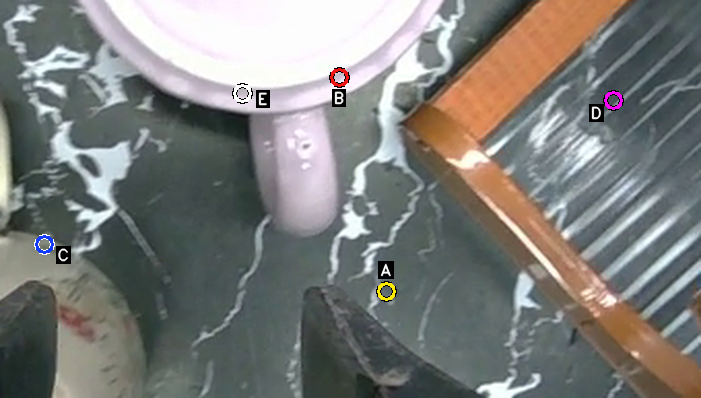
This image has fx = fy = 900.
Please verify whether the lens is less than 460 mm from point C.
yep
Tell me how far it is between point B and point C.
around 131 mm
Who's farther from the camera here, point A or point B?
point A
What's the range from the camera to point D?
around 324 mm
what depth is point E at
around 223 mm
